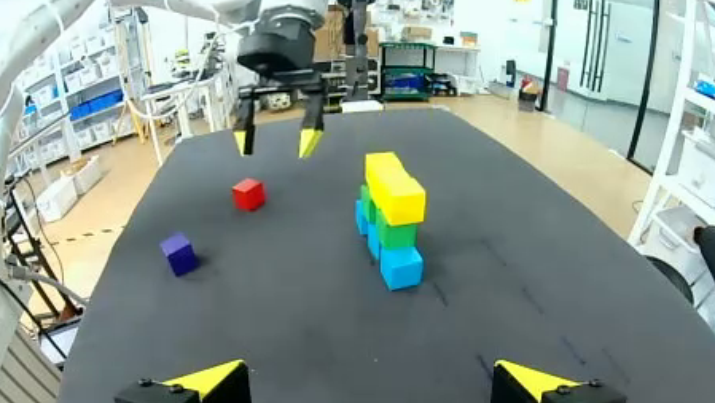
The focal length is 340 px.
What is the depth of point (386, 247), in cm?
30.5
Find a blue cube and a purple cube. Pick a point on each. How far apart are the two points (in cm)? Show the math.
Blue cube: pixel (398, 263), depth ≈ 29.6 cm
Purple cube: pixel (175, 247), depth ≈ 30.4 cm
Offset across the image ≈ 23.0 cm
Depth offset = 30.4 - 29.6 = 0.8 cm
Total distance = √(offset across the image² + depth offset²) = √(23.0² + 0.8²) = 23.0 cm
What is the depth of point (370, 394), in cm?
22.5
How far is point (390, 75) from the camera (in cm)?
379.1
